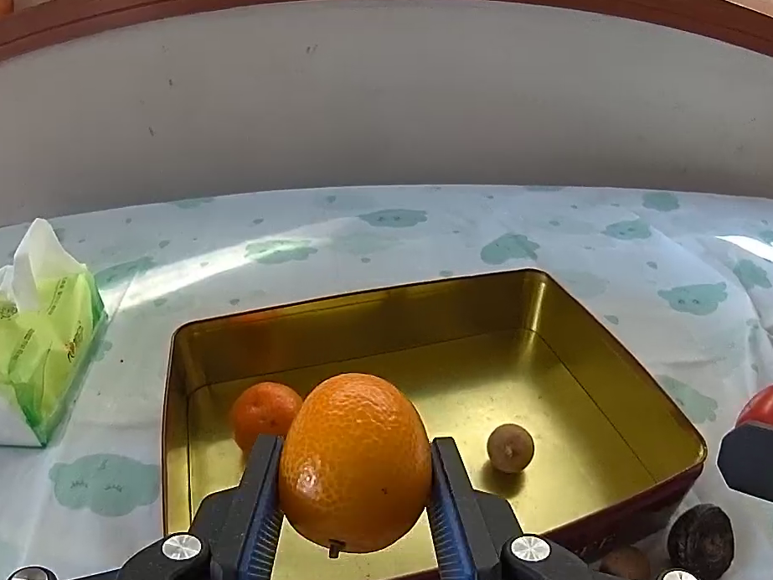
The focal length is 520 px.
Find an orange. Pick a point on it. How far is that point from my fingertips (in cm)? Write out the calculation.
Where the fingertips would meet: at (352, 450), depth ≈ 13.1 cm
Orange: at (358, 449), depth ≈ 10.0 cm
Ahead = object depth - fingertip depth = 10.0 - 13.1 = -3.1 cm
Right of the fingertips ≈ 0.1 cm
Down from the fingertips ≈ -0.8 cm
Distance = √(ahead² + right² + down²) = √((-3.1)² + 0.1² + (-0.8)²) = 3.2 cm
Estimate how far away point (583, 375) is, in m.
0.296
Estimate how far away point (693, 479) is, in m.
0.190
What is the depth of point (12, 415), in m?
0.251
